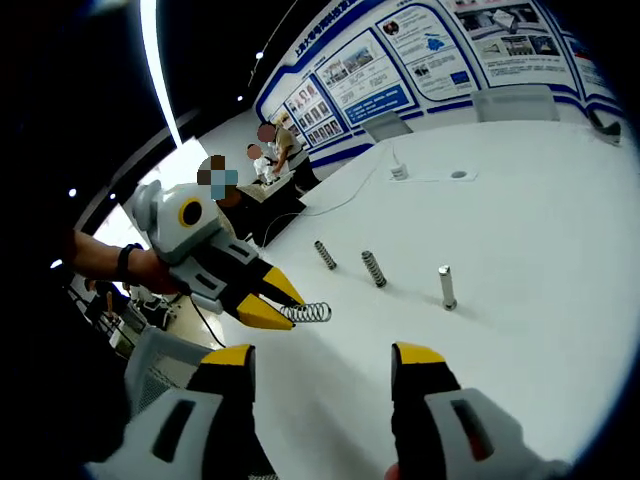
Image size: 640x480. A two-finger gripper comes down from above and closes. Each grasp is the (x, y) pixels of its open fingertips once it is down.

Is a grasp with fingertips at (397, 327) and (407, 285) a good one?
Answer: No

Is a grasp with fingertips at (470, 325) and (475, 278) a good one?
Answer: No

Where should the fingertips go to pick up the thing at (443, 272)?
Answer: [[435, 275], [462, 306]]

